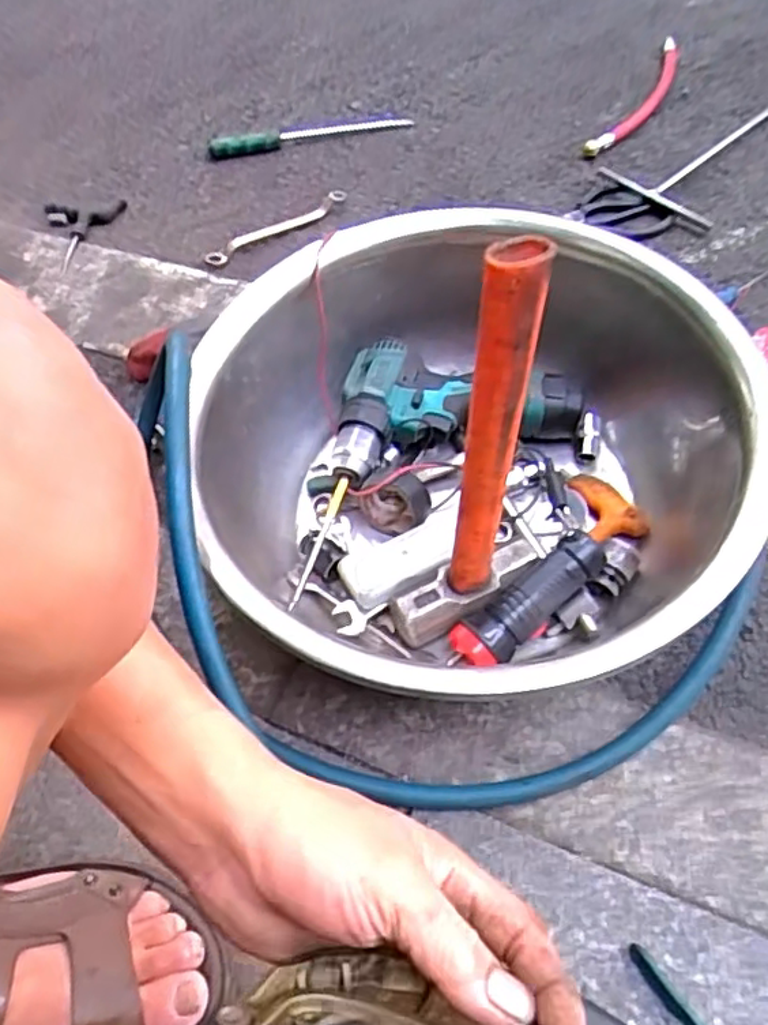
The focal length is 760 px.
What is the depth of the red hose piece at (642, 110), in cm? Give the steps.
Opposite edges: (676, 43), (586, 159)
Actual size parallel to the image plane ≈ 19.3 cm
Apparent size = √((676 - 586)² + (159 - 43)²) = 147 px
Distance from the camera = focal length · actual size / apparent size = 760 · 19.3 / 147 = 99.8 cm
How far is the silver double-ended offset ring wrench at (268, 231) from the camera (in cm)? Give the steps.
Opposite edges: (205, 264), (347, 196)
Actual size parallel to the image plane ≈ 18.4 cm
Apparent size = √((347 - 205)² + (264 - 196)²) = 157 px
Distance from the camera = focal length · actual size / apparent size = 760 · 18.4 / 157 = 89.1 cm
